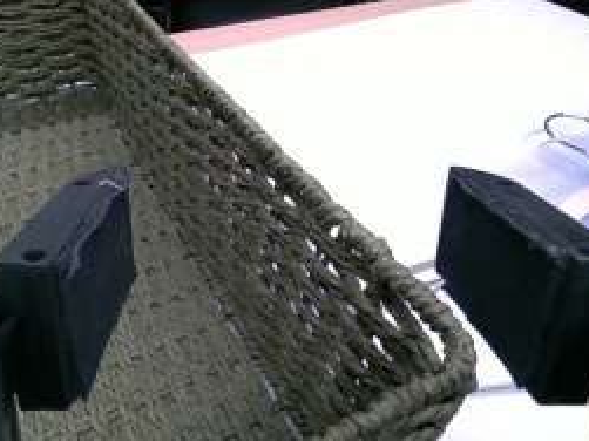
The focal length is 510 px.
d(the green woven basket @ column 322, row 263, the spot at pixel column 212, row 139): 85 millimeters
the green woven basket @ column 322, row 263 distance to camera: 168 millimeters
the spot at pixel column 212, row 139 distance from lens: 220 millimeters
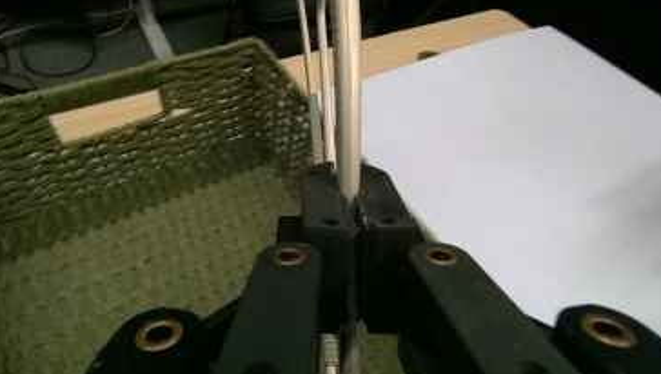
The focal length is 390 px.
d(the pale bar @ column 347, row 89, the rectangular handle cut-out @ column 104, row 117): 411 millimeters
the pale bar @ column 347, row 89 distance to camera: 93 millimeters
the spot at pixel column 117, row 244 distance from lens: 322 millimeters
